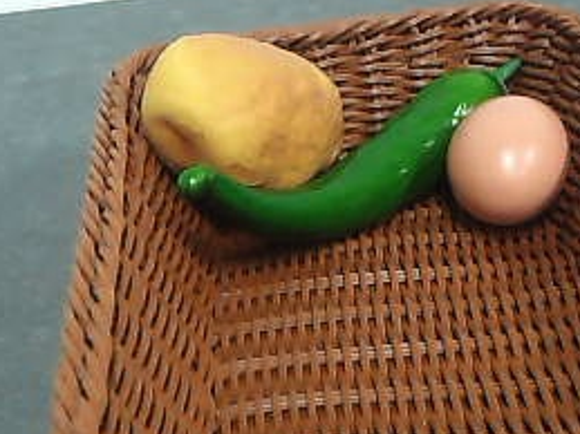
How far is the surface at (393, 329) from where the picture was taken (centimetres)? The image puts the surface at (393, 329) at a depth of 33.7 cm.
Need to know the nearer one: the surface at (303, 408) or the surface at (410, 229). Out of the surface at (303, 408) and the surface at (410, 229), closest to the camera is the surface at (303, 408).
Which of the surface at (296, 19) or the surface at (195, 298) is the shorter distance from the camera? Of the surface at (296, 19) and the surface at (195, 298), the lower depth value goes to the surface at (195, 298).
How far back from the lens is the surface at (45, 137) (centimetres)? From the viewpoint of this photo, the surface at (45, 137) is 51.5 cm away.
